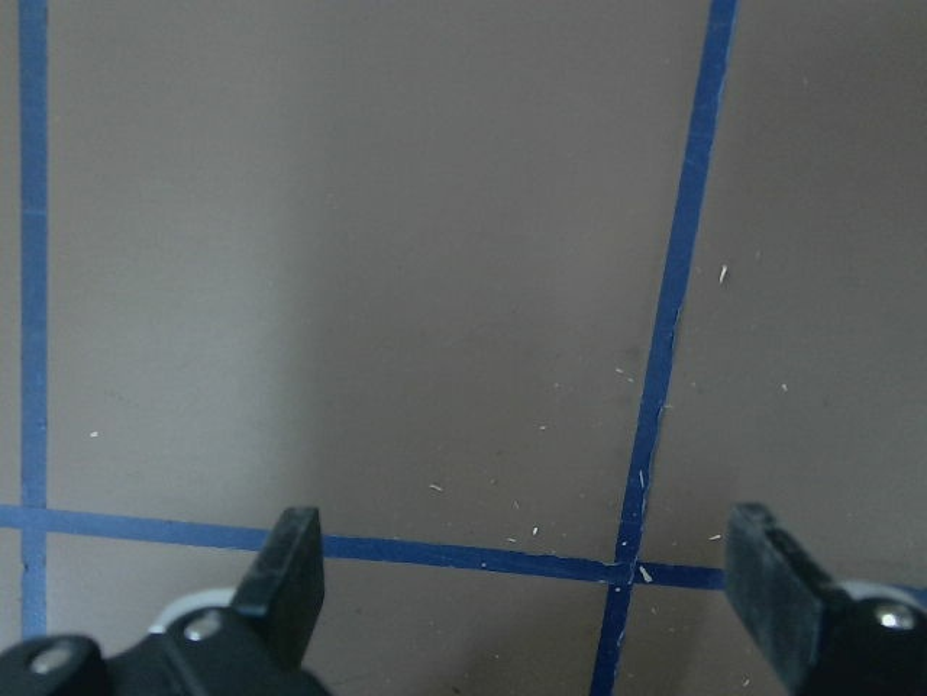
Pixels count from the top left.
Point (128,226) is 0.0 centimeters above the tabletop.
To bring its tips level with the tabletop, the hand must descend 10.8 centimeters.
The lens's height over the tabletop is 25.7 centimeters.
